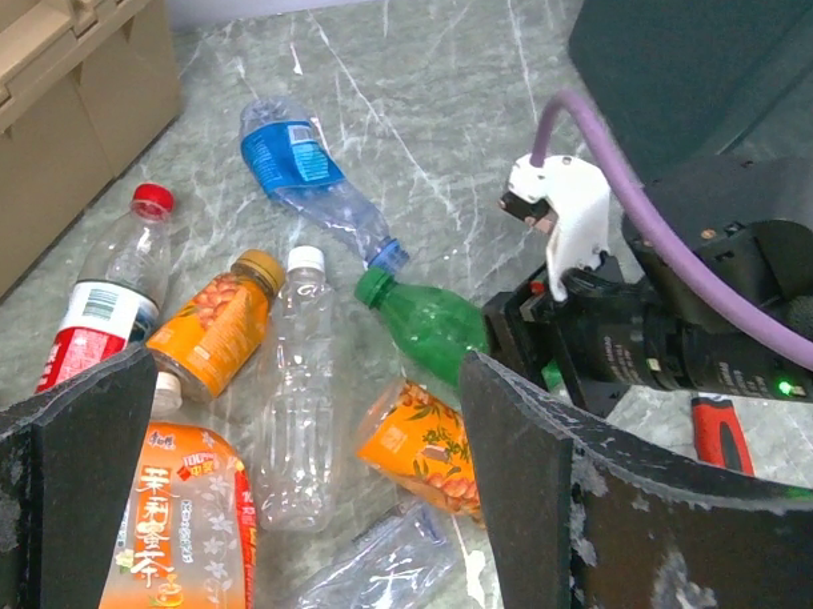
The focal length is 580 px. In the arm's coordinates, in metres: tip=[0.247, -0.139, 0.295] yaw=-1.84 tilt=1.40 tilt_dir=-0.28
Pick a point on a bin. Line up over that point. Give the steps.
Bin: at (736, 61)
Spot straight below the gripper: (293, 514)
Error right in the image ≈ 0.307 m
Error up in the image ≈ 0.292 m
Image right, in the arm's axes = (cos(yaw), sin(yaw)) = (cos(-1.84), sin(-1.84)) = (-0.266, -0.964)
Image up, in the arm's axes = (-sin(yaw), cos(yaw)) = (0.964, -0.266)
Move = error right × image right + error up × image up = 0.307 × (-0.266, -0.964) + 0.292 × (0.964, -0.266) = (0.200, -0.374) m
New position = tip + move = (0.247, -0.139) + (0.200, -0.374) = (0.447, -0.513) m
Distance to move = √(0.200² + (-0.374)²) = 0.424 m
Already lined up (within 0.02 m)? 0.424 ≥ 0.02, so no
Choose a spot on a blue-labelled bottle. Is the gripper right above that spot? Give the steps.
Blue-labelled bottle: at (300, 179)
Spot straight below the gripper: (293, 514)
Error right in the image ≈ -0.005 m
Error up in the image ≈ 0.266 m
Image right, in the arm's axes = (cos(yaw), sin(yaw)) = (cos(-1.84), sin(-1.84)) = (-0.266, -0.964)
Image up, in the arm's axes = (-sin(yaw), cos(yaw)) = (0.964, -0.266)
Move = error right × image right + error up × image up = -0.005 × (-0.266, -0.964) + 0.266 × (0.964, -0.266) = (0.258, -0.066) m
New position = tip + move = (0.247, -0.139) + (0.258, -0.066) = (0.505, -0.205) m
Distance to move = √(0.258² + (-0.066)²) = 0.266 m
Lined up (within 0.02 m)? 0.266 ≥ 0.02, so no
